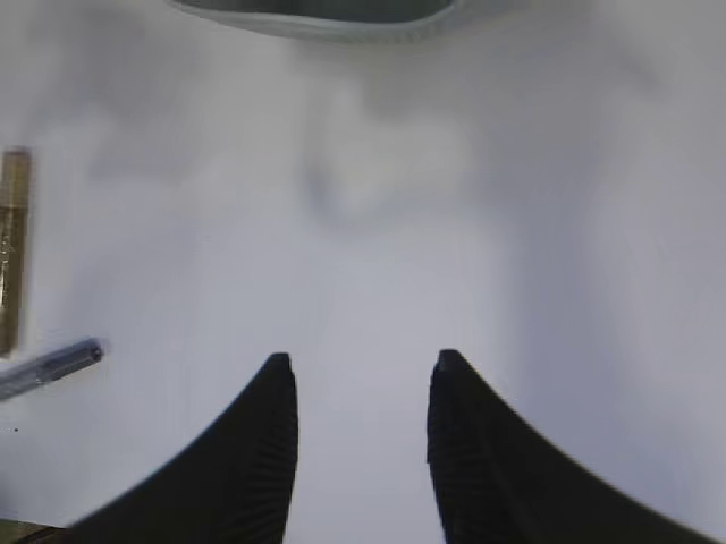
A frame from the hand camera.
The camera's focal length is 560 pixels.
camera depth of the surface at [425, 94]: 300 mm
camera depth of the gold pen located at [14, 249]: 344 mm
camera depth of the surface at [562, 526]: 61 mm
camera depth of the surface at [286, 59]: 307 mm
camera depth of the surface at [31, 146]: 337 mm
camera depth of the surface at [606, 524]: 62 mm
